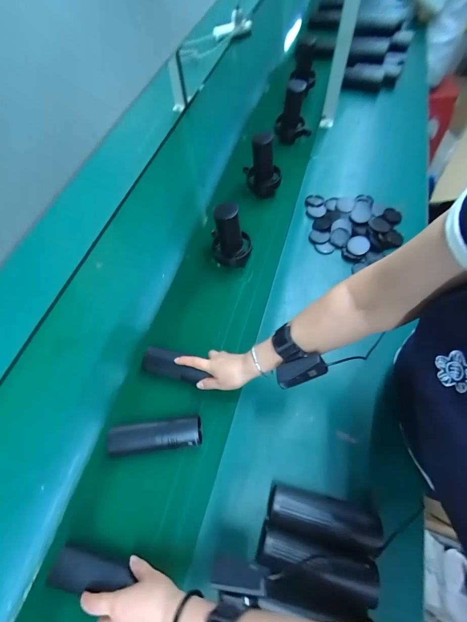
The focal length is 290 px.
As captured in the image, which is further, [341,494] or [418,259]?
[341,494]

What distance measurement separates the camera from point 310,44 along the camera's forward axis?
1.306m

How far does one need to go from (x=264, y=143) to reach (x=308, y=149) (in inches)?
16.22

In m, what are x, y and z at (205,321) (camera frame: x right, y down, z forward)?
(-0.088, 0.033, 0.915)

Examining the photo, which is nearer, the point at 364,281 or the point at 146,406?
the point at 364,281

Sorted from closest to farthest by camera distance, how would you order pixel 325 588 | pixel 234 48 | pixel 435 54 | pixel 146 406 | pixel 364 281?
1. pixel 364 281
2. pixel 325 588
3. pixel 146 406
4. pixel 435 54
5. pixel 234 48

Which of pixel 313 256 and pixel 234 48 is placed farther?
pixel 234 48

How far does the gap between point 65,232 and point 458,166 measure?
4.315 ft

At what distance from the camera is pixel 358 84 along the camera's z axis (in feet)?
3.823

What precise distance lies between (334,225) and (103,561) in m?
0.829

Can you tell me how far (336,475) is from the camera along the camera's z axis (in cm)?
50.9

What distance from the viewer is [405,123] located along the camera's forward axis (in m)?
1.261

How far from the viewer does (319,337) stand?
0.410m

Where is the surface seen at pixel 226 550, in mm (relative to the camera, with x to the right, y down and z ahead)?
(-11, 395, 478)

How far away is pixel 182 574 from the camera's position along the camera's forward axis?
0.461 meters

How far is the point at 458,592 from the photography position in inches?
30.59

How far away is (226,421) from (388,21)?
5.416 feet

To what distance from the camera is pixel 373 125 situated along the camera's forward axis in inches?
46.98

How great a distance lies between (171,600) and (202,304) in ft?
2.145

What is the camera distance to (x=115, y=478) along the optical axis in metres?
0.534

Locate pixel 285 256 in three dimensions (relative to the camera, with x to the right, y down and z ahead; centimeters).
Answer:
(13.6, -14.2, 75.4)

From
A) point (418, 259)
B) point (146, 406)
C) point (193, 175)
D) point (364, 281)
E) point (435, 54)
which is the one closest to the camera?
point (418, 259)

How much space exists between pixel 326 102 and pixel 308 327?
977mm
